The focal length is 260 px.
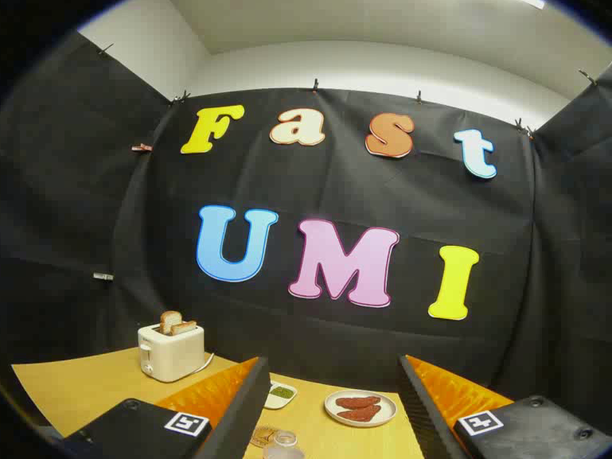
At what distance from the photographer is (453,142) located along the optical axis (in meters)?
0.93

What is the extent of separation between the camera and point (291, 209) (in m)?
0.93

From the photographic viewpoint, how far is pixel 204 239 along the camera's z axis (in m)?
0.96

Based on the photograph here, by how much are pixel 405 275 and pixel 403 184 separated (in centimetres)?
38.2

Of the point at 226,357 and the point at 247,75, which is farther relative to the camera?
the point at 247,75

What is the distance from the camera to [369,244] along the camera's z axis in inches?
33.47

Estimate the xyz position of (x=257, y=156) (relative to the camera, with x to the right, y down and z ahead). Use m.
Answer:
(-0.205, -0.348, 1.032)

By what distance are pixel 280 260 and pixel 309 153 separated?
0.49 m

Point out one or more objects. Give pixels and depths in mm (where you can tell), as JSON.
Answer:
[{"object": "toaster", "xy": [169, 352], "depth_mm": 544}, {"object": "coaster", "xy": [263, 436], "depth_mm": 352}, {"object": "plate", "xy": [361, 408], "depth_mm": 523}, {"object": "desk", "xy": [85, 392]}]

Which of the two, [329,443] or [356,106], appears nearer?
[329,443]

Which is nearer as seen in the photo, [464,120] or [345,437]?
[345,437]

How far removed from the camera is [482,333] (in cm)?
69.5

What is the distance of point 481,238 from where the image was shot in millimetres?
795

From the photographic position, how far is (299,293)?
0.84m

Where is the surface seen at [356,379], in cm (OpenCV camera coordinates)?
(15.8, 58.0, 73.1)

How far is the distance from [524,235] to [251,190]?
43.50 inches

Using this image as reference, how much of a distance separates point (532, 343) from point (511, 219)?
560 millimetres

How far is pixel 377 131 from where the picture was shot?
3.253 ft
